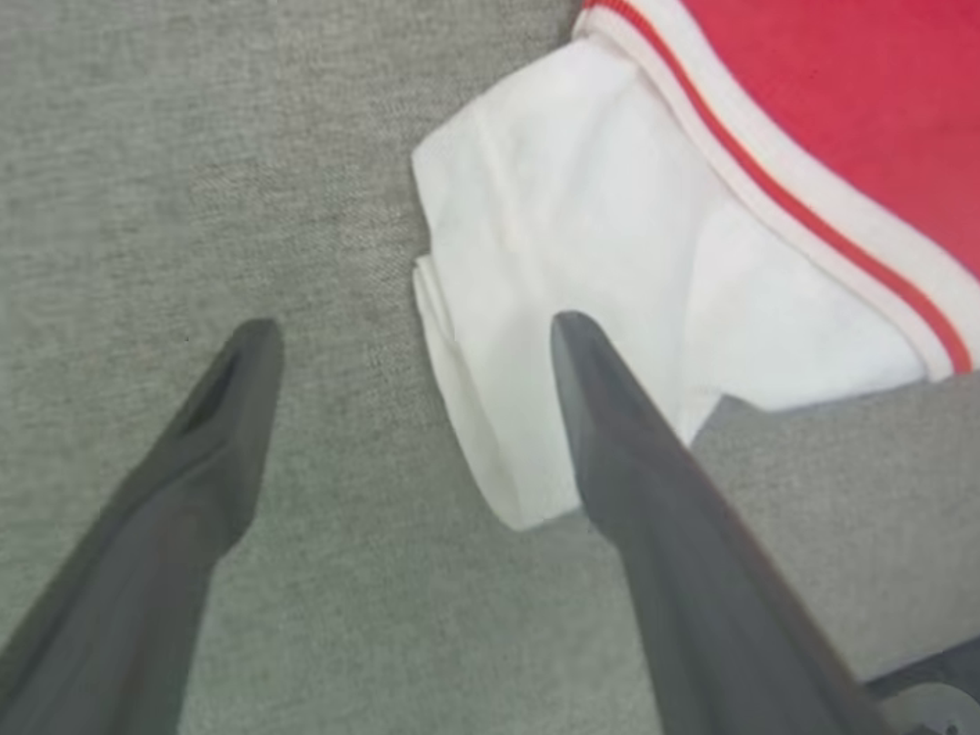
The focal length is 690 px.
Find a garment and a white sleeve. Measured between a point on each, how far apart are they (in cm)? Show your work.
Garment: at (969, 18), depth ≈ 15.4 cm
White sleeve: at (587, 215), depth ≈ 13.0 cm
Difference in the image plane ≈ 10.6 cm
Depth difference = 15.4 − 13.0 = 2.4 cm
Distance = √(difference in the image plane² + depth difference²) = √(10.6² + 2.4²) = 10.9 cm
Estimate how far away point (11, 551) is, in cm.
12.8
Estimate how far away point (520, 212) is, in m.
0.129
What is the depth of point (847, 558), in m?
0.158
